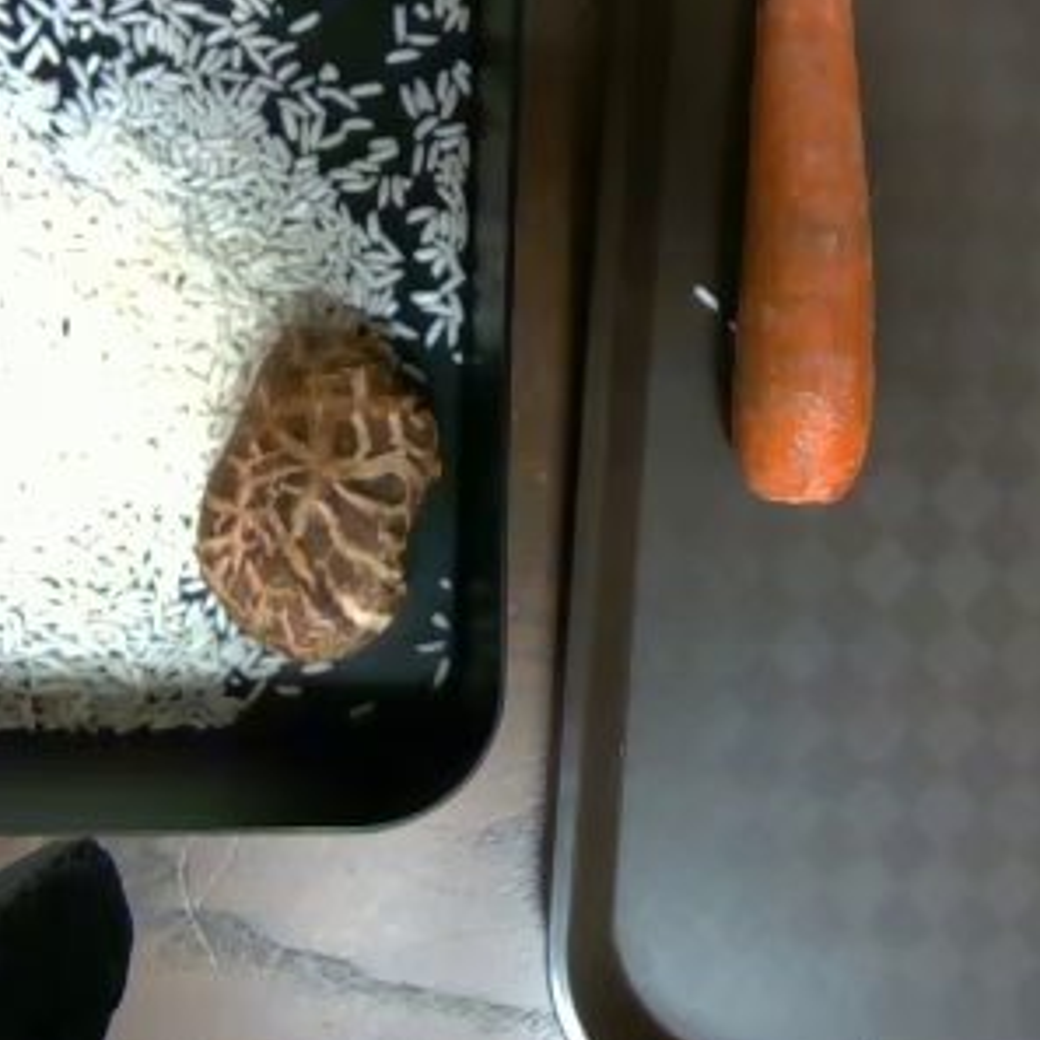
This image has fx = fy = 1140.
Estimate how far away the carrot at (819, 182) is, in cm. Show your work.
True size ≈ 2.3 cm
Edges: (751, 182), (866, 182)
Apparent size = 866 - 751 = 115 px
Depth = focal length × true size / apparent size = 1140 × 2.3 / 115 = 22.8 cm
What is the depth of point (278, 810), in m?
0.225
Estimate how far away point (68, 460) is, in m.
0.226
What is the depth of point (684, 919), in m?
0.248
